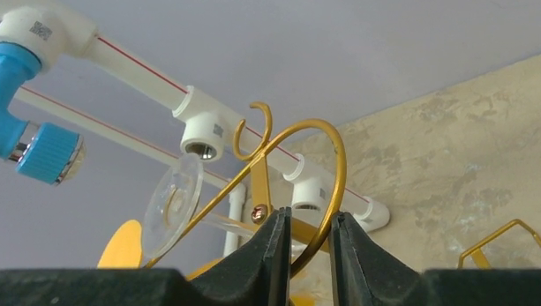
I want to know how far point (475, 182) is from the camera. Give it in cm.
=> Roughly 44.6 cm.
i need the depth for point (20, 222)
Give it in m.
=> Roughly 0.668 m.
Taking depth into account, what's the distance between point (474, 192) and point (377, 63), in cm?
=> Roughly 22.8 cm.
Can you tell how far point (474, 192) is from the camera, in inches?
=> Roughly 17.4 in.
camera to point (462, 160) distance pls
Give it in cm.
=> Roughly 47.2 cm.
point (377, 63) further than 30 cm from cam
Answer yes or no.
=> Yes.
